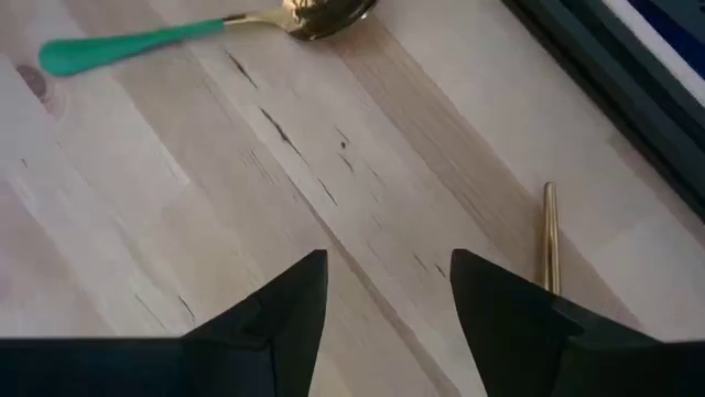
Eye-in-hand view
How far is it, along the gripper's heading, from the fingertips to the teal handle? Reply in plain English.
12.2 cm forward.
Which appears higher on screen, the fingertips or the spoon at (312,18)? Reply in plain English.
In the camera image, the spoon at (312,18) appears higher than the fingertips.
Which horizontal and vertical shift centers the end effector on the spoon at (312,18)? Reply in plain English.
Translate 3.1 cm to the left and 7.9 cm up.
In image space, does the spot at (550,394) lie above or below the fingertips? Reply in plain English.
In the picture, the spot at (550,394) is below the fingertips.
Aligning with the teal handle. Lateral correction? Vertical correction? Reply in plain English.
Translate 17.3 cm to the left and 6.3 cm up.
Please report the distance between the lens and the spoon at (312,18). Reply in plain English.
Close to 17.6 cm.
